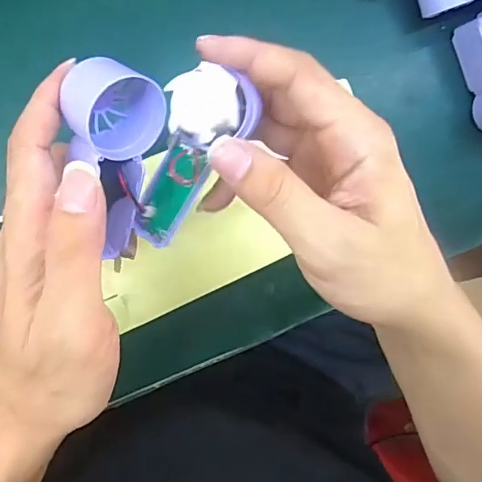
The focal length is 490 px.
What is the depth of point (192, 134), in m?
0.217
